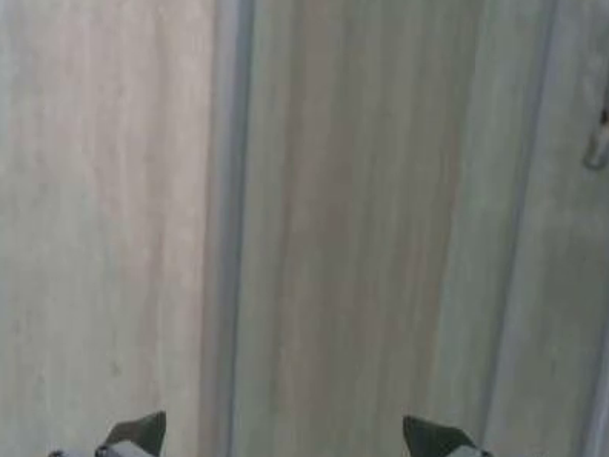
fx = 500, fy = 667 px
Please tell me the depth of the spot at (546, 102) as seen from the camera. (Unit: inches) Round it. 17
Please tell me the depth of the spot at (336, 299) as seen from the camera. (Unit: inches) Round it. 22
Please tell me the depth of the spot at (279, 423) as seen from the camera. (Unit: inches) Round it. 25
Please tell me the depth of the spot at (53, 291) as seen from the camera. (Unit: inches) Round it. 20
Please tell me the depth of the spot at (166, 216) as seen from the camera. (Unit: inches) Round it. 24
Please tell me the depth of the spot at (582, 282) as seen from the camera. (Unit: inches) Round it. 17
